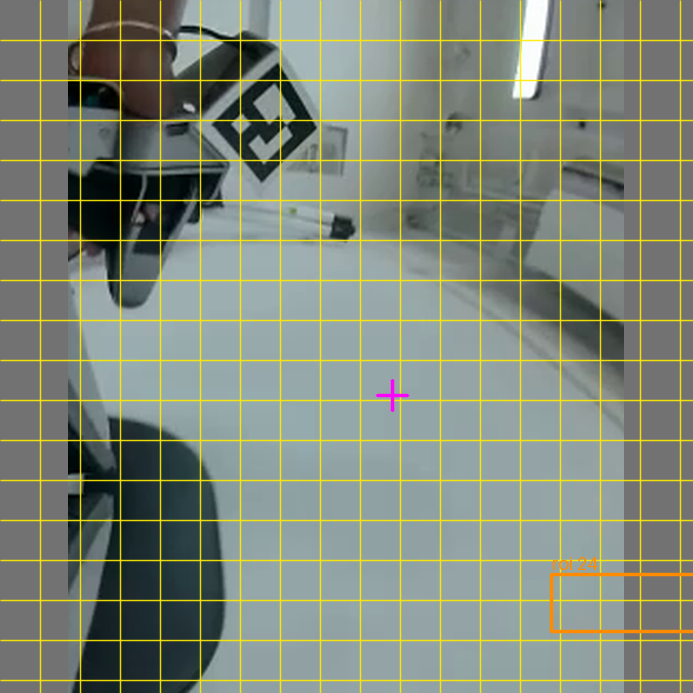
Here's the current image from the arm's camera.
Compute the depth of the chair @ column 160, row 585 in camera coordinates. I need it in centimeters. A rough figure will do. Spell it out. Twenty-five centimetres
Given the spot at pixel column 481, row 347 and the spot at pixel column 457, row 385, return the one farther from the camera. The spot at pixel column 481, row 347
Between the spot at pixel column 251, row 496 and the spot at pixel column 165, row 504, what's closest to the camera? The spot at pixel column 165, row 504
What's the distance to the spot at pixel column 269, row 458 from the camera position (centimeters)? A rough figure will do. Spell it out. Fifty centimetres
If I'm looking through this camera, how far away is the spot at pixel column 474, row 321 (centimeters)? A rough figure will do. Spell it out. One hundred thirty-six centimetres
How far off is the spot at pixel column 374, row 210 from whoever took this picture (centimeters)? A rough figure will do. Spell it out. Three hundred twenty-eight centimetres
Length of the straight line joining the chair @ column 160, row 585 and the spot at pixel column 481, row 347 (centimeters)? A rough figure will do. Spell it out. One hundred twelve centimetres
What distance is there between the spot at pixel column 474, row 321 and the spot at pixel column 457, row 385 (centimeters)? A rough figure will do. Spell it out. Fifty-nine centimetres
